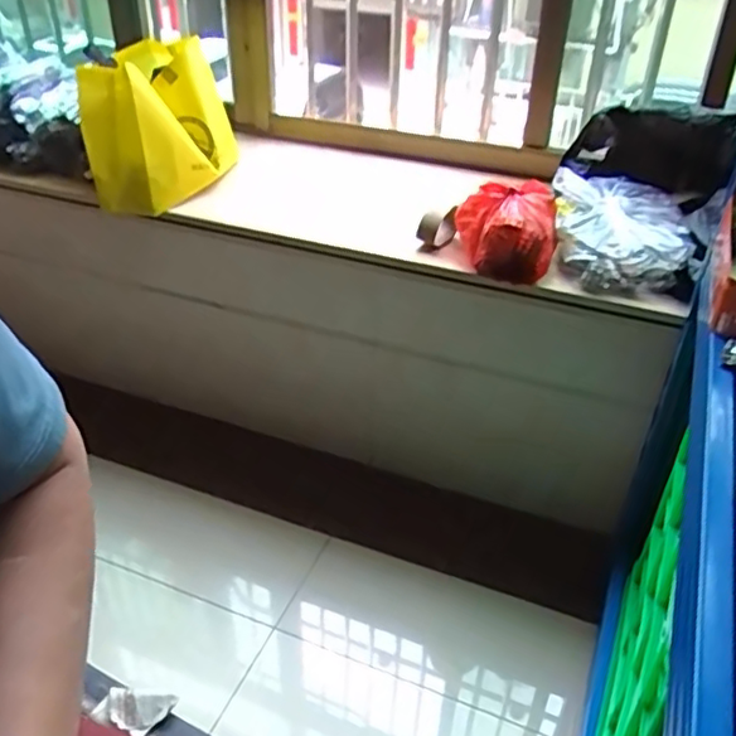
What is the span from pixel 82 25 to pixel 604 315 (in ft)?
5.238

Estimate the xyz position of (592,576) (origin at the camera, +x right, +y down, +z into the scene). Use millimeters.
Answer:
(419, 388, 1317)

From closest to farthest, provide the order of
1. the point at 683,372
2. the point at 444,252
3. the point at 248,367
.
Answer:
the point at 683,372 < the point at 444,252 < the point at 248,367

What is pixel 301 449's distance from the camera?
153.4 cm

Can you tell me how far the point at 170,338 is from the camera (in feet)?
5.075

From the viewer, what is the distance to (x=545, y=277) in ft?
3.624

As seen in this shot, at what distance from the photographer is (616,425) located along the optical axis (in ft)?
3.898

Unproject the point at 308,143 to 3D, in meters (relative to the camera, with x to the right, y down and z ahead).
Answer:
(-0.144, -0.540, 1.696)

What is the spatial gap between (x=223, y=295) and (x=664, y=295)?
2.699 feet

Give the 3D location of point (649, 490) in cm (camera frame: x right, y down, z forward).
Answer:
(47.9, 20.9, 120.3)

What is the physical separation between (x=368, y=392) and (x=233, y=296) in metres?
0.332

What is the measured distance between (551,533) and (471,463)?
202mm

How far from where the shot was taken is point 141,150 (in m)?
1.266

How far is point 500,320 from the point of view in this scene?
1.158 meters

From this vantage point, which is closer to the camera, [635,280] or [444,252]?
[635,280]

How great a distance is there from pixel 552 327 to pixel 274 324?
0.559 metres

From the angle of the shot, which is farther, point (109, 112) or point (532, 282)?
point (109, 112)

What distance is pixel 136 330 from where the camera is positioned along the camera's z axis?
1.563 m

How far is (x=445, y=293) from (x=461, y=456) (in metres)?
0.386

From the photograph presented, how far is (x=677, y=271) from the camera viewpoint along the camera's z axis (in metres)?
1.054

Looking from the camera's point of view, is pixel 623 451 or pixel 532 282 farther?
pixel 623 451

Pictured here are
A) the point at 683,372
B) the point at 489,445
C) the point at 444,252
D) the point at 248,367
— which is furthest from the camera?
the point at 248,367

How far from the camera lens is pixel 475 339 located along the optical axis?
1210 mm
